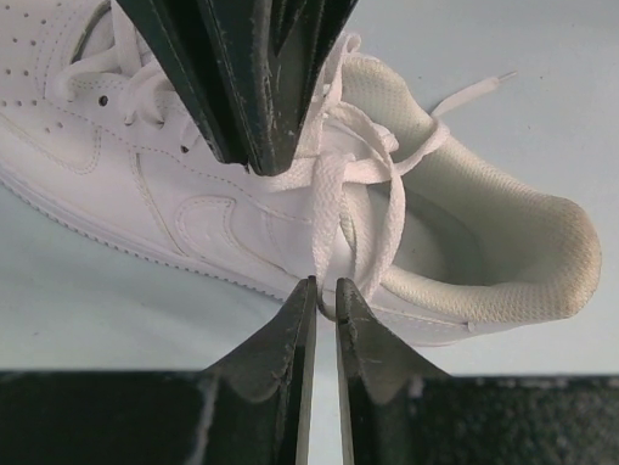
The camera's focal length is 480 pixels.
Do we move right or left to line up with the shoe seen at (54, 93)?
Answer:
left
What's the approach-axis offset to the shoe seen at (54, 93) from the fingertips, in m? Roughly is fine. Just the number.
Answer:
0.07
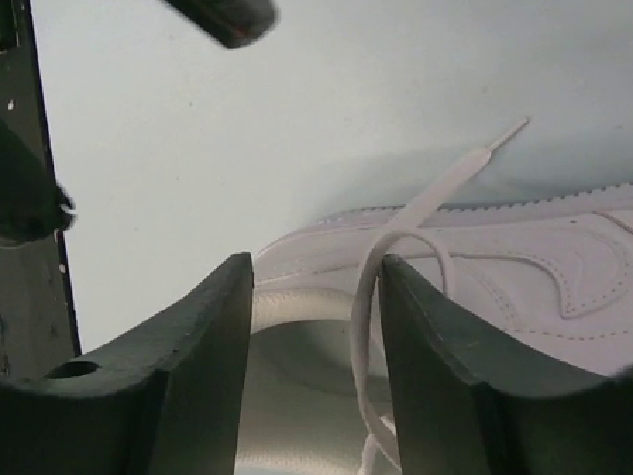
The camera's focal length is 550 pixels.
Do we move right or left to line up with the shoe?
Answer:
right
